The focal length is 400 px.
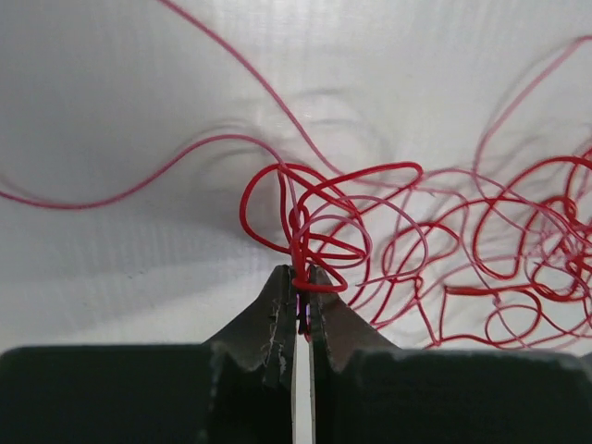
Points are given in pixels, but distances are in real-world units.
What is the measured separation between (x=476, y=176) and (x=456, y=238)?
3.6cm

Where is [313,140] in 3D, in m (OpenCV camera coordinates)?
(0.006, -0.027, 0.132)

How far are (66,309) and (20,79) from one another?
0.254 ft

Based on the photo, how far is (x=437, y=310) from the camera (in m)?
0.24

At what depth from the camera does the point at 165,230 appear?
0.433ft

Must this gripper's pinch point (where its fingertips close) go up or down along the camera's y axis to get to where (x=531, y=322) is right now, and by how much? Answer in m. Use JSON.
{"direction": "down", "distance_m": 0.058}

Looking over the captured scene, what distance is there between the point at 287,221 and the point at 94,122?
0.226 ft

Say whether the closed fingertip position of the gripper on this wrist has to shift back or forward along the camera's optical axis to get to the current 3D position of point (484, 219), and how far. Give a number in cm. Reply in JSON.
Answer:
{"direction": "forward", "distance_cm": 4.7}

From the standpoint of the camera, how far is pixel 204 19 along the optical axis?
0.10m

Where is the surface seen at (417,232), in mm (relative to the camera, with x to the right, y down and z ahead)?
(55, 5, 181)

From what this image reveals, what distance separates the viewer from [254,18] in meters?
0.10

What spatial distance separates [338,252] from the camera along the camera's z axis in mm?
168

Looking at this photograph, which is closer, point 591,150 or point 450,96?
point 450,96

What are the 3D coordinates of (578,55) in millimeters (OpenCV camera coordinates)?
(111, -65, 153)

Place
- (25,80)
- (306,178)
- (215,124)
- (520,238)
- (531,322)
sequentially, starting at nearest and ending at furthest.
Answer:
1. (25,80)
2. (215,124)
3. (306,178)
4. (520,238)
5. (531,322)

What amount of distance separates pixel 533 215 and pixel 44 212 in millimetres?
220

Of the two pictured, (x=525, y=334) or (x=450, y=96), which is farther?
(x=525, y=334)

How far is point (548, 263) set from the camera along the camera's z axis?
0.25 meters

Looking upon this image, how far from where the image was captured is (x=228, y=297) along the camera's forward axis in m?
0.16

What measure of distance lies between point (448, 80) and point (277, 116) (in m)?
0.06

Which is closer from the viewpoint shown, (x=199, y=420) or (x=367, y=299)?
(x=199, y=420)

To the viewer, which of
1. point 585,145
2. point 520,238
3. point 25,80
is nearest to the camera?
point 25,80

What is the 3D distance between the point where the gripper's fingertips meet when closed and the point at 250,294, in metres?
0.03

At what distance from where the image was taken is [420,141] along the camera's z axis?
15.0cm

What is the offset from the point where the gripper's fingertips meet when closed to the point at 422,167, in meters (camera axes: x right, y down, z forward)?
(0.047, -0.041, 0.009)

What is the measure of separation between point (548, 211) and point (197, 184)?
0.619 feet

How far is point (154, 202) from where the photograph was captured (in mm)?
124
